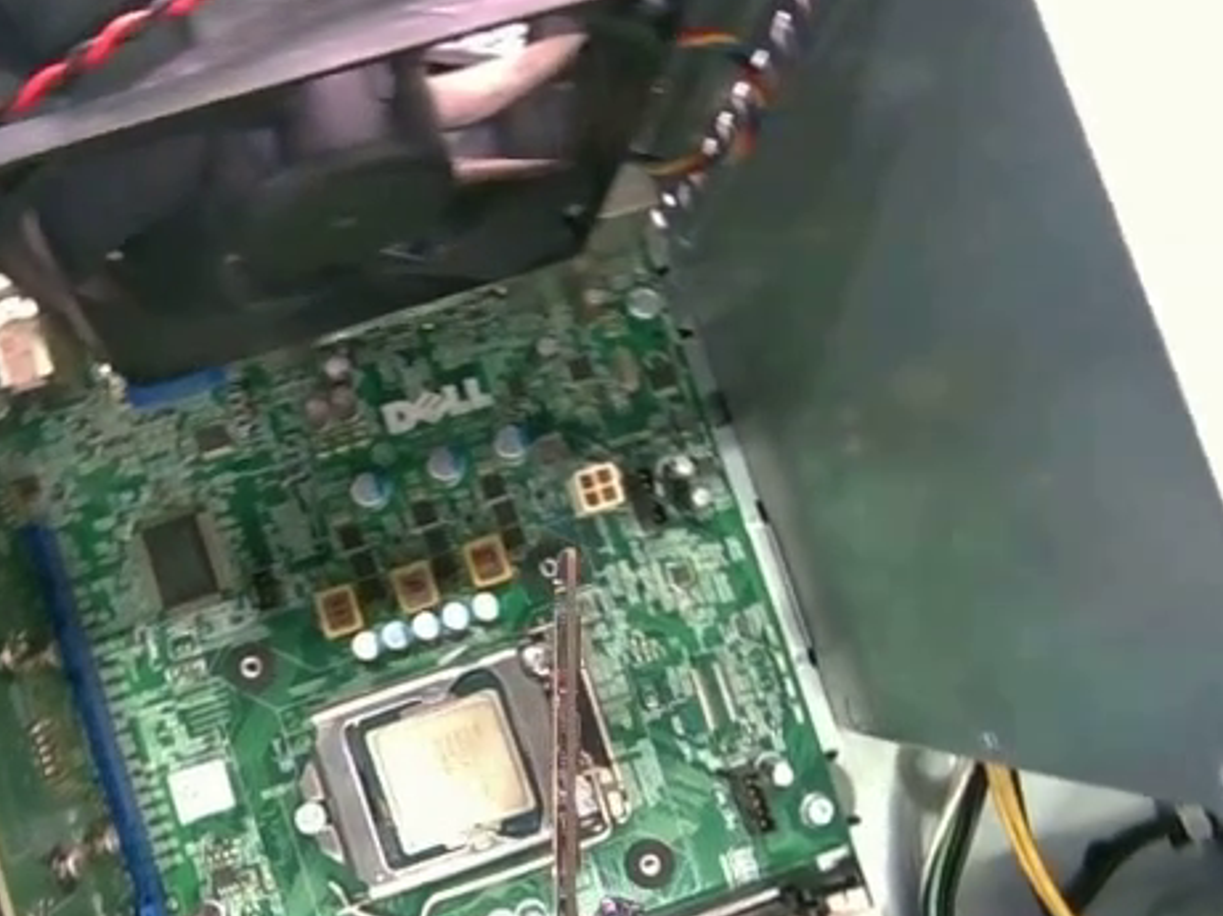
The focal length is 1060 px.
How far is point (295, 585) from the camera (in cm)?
25.0
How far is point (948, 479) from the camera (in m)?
0.178
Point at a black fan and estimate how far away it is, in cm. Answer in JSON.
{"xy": [391, 128], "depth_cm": 14.5}
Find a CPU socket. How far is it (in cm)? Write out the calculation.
Position in the image: (428, 773)
Opposite edges: (402, 683), (464, 869)
Span in pixels = sqrt((464 - 402)**2 + (869 - 683)**2) = 196 px
Real span ~ 4.5 cm
Depth = focal length * real span / span in pixels = 1060 * 4.5 / 196 = 24.3 cm
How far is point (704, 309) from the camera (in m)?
0.264
